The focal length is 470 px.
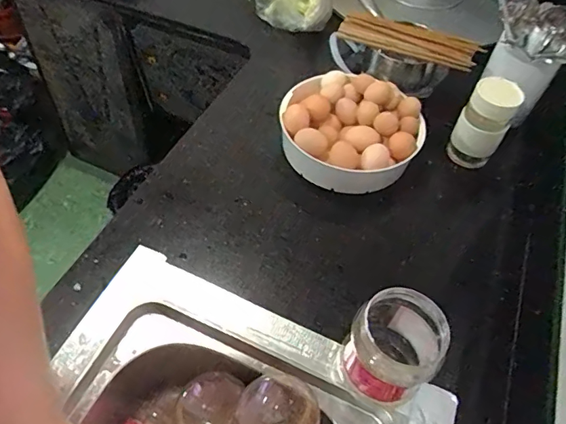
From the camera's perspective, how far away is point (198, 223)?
0.678 metres

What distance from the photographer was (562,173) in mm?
701

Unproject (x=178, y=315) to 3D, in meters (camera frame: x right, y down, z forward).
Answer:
(-0.134, 0.132, 0.597)

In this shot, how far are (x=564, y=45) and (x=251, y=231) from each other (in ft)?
1.798

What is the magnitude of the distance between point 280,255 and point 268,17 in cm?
55.9

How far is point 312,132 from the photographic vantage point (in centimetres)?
70.2

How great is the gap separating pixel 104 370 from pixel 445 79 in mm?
683

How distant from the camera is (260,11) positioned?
972mm

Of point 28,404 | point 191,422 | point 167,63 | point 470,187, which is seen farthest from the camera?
point 167,63

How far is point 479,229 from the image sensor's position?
0.751 meters

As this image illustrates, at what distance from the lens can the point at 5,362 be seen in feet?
1.144

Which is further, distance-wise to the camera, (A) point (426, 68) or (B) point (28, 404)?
(A) point (426, 68)

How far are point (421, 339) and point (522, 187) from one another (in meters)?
0.328

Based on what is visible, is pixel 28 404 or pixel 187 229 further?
pixel 187 229

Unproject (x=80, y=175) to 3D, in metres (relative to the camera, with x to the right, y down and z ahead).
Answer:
(-0.701, -0.128, 1.584)

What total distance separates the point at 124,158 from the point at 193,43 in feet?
1.773

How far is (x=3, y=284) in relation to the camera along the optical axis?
0.365m

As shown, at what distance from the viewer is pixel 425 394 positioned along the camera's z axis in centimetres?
55.1

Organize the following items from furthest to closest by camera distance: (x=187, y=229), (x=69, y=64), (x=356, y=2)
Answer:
(x=69, y=64) → (x=356, y=2) → (x=187, y=229)

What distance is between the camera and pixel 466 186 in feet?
2.543

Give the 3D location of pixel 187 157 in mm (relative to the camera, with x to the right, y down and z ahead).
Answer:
(-157, -89, 755)

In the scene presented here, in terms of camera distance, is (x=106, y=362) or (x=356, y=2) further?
(x=356, y=2)

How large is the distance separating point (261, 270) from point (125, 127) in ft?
2.832
